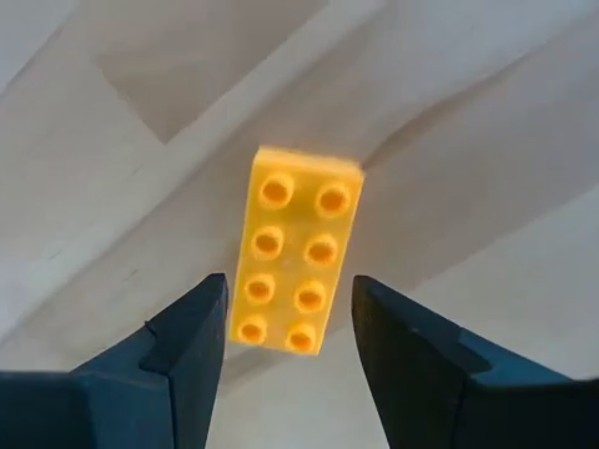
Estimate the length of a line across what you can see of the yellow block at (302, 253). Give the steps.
Real size ≈ 3.0 cm
Edges: (241, 243), (342, 260)
Apparent size = √((342 − 241)² + (260 − 243)²) = 102 px
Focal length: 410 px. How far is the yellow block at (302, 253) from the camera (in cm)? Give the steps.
Depth = focal length × real size / apparent size = 410 × 3.0 / 102 = 12.1 cm
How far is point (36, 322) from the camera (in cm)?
16.6
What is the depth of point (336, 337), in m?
0.154
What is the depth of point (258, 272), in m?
0.123
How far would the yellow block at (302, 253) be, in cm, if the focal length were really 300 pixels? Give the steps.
Depth = focal length × real size / apparent size = 300 × 3.0 / 102 = 8.8 cm
